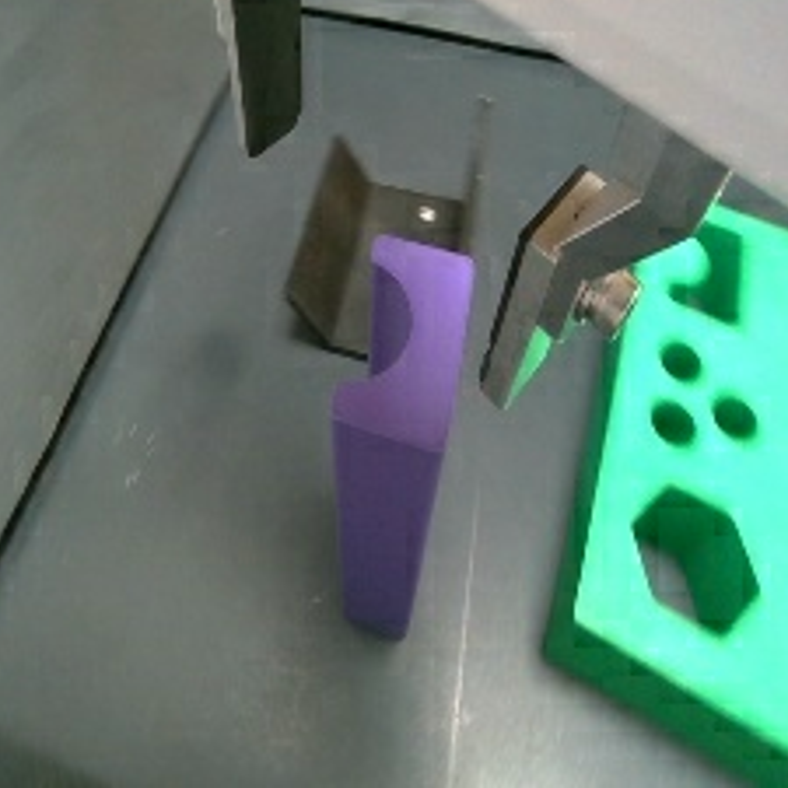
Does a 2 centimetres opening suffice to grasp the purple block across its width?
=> nope
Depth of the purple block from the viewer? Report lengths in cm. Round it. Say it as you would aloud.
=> sixteen centimetres
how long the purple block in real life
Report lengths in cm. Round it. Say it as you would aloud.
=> fifteen centimetres
